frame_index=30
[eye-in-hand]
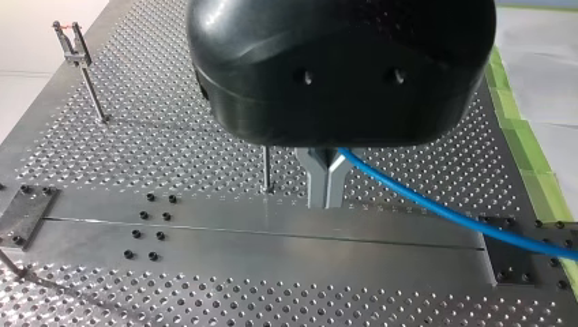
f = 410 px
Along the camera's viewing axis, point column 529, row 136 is sixty-eight centimetres out.
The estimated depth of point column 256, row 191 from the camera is fifty-nine centimetres.
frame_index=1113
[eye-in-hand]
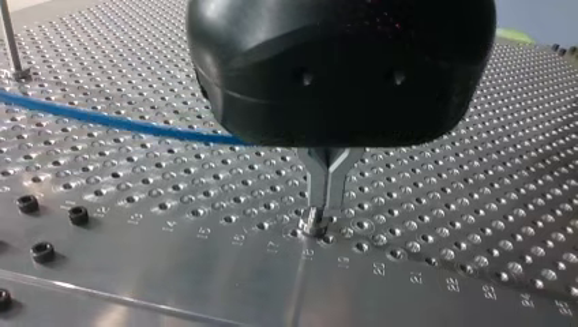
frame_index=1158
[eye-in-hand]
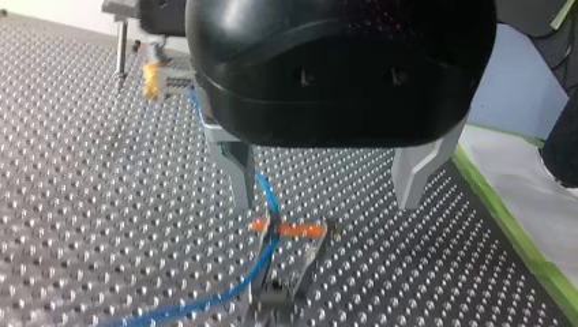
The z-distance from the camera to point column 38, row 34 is sixty-six centimetres.
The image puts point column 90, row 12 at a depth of seventy-five centimetres.
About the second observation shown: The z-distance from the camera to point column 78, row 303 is nineteen centimetres.
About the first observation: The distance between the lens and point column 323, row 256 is fifty-two centimetres.
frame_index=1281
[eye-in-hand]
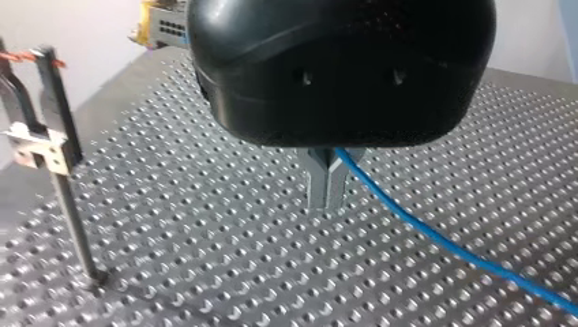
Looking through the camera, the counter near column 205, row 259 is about thirty-one centimetres away.
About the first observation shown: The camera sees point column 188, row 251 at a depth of fifty-two centimetres.
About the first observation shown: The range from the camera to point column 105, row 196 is fifty-seven centimetres.
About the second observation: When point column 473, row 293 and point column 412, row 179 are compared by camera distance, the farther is point column 412, row 179.
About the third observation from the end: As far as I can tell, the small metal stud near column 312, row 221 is twenty-five centimetres from the camera.
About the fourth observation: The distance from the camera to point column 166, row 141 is forty-two centimetres.
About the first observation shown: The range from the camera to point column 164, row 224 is fifty-five centimetres.
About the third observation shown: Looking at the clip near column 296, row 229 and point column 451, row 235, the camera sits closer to the clip near column 296, row 229.
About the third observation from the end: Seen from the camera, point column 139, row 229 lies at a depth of twenty-three centimetres.
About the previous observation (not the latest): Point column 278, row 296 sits twenty-one centimetres from the camera.
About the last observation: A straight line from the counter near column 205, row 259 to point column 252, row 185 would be nine centimetres long.
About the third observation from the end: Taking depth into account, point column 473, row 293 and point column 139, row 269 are seventeen centimetres apart.
